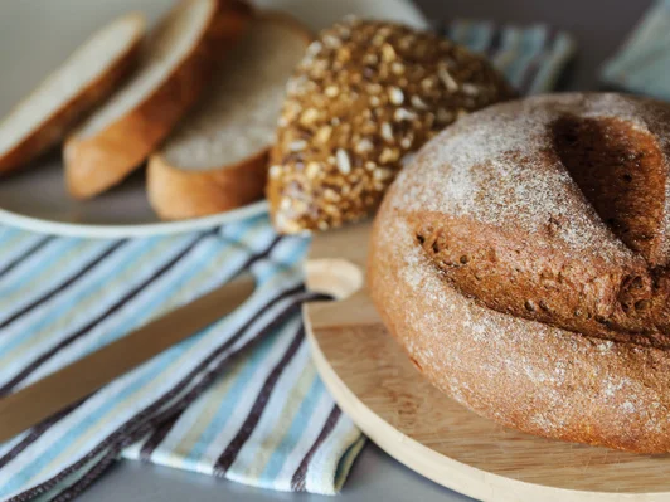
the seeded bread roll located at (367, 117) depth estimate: 17.3 in
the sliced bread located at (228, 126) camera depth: 19.9 in
